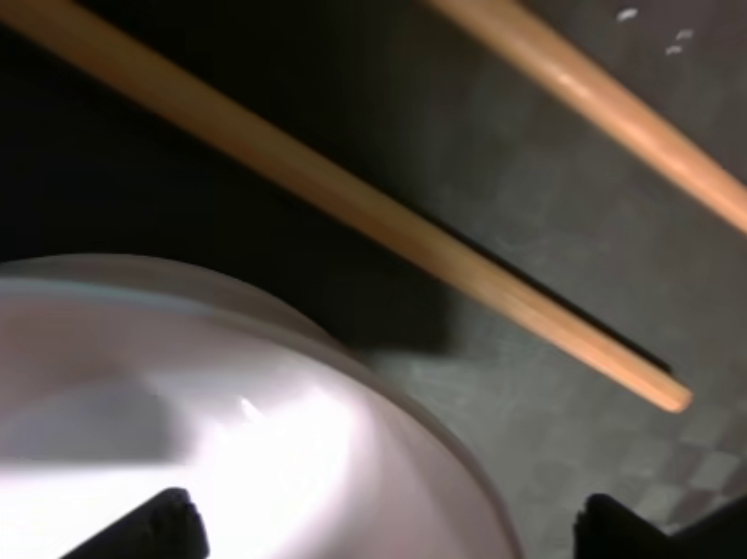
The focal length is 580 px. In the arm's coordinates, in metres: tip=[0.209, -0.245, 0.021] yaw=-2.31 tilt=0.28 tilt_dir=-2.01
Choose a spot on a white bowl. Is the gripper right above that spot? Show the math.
White bowl: pixel (48, 387)
Going straight down, the gripper lands at: (360, 465)
Offset right in the picture ≈ -0.051 m
Offset up in the picture ≈ 0.019 m
Picture right, in the arm's axes = (cos(yaw), sin(yaw)) = (cos(-2.31), sin(-2.31)) = (-0.674, -0.739)
Picture up, in the arm's axes = (-sin(yaw), cos(yaw)) = (0.739, -0.674)
Move = offset right · picture right + offset up · picture up = -0.051 · (-0.674, -0.739) + 0.019 · (0.739, -0.674) = (0.048, 0.025) m
Goal = tip + move = (0.209, -0.245) + (0.048, 0.025) = (0.257, -0.220) m
Length of the move = √(0.048² + 0.025²) = 0.054 m
Lined up (within 0.02 m)? 0.054 ≥ 0.02, so no
